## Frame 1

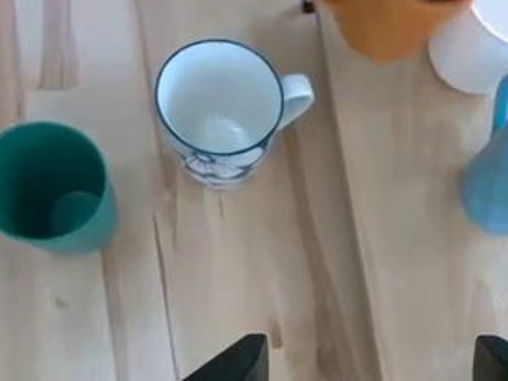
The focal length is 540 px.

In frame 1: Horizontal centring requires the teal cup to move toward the right.
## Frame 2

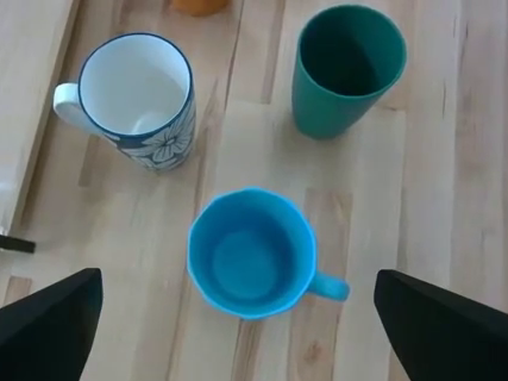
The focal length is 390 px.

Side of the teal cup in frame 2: right.
